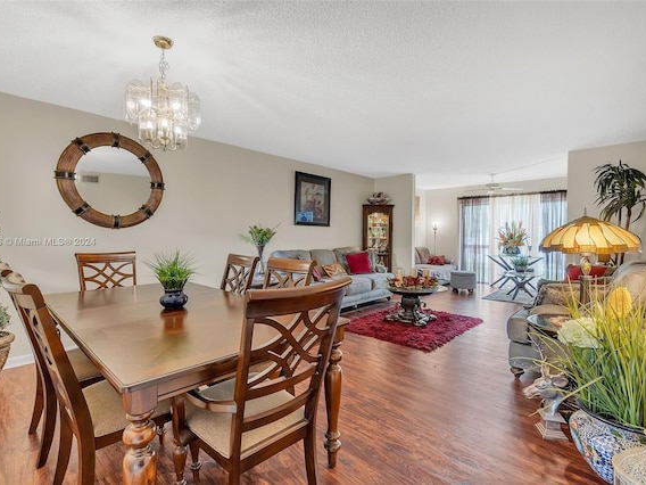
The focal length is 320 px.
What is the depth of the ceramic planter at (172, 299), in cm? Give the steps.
Opposite edges: (159, 299), (187, 299)
Real size ≈ 16.1 cm
Size in pixels = 187 − 159 = 28 px
Distance from the camera = focal length × real size / size in pixels = 320 × 16.1 / 28 = 184.0 cm
